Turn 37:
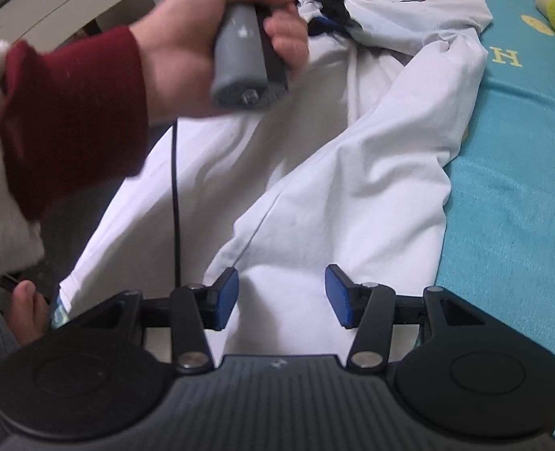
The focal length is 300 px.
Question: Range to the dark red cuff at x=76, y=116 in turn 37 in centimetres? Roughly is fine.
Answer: 11 cm

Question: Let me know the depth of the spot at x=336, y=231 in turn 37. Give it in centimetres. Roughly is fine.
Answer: 17 cm

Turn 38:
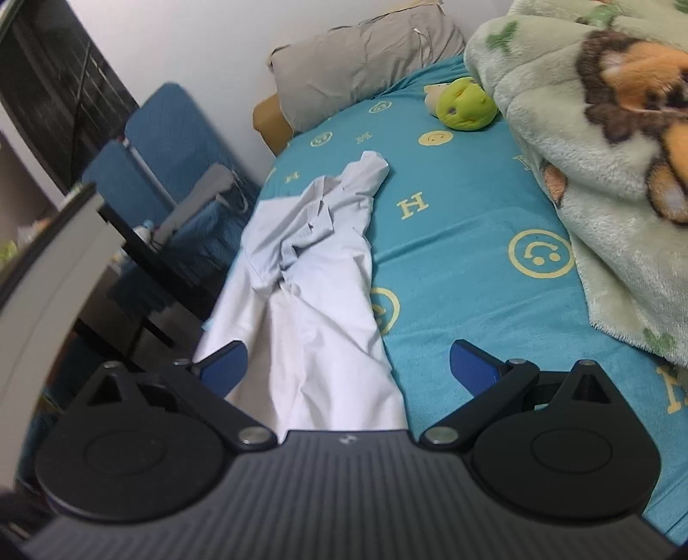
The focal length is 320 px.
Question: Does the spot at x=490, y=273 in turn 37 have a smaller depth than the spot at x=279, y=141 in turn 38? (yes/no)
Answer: yes

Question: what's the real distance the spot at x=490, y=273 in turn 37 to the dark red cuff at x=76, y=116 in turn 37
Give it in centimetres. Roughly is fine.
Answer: 25 cm

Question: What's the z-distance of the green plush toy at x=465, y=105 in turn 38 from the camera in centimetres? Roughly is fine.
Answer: 52 cm

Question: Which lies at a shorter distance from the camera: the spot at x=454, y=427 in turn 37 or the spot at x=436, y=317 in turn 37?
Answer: the spot at x=454, y=427 in turn 37

